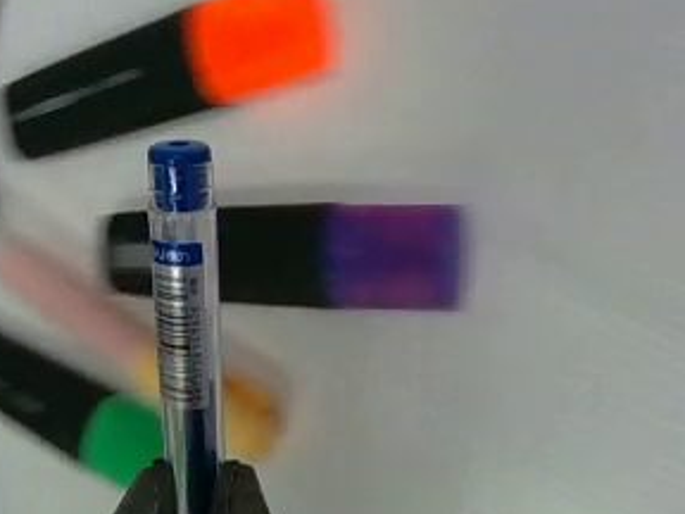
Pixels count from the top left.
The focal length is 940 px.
farther one between pixel (27, 441) and pixel (460, 67): Pixel (27, 441).
measured depth of pixel (543, 346): 239 millimeters.
measured distance pixel (460, 67) to pixel (353, 108): 29 millimeters.
lens-to-pixel (15, 370) distance: 283 millimeters.
depth of pixel (198, 84): 251 millimeters.
pixel (353, 108) camera range: 252 millimeters.
